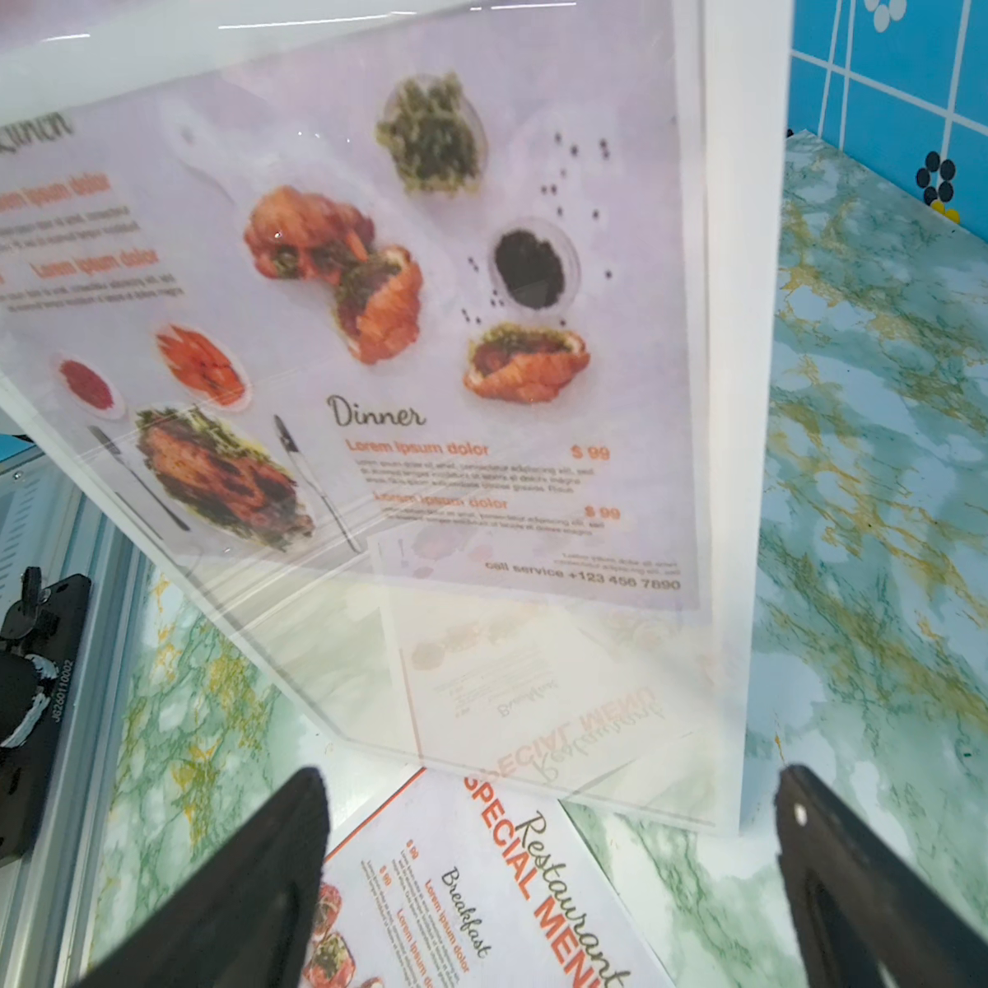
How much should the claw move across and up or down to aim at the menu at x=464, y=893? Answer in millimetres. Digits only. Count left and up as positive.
(37, -202)

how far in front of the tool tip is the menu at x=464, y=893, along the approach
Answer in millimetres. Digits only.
96

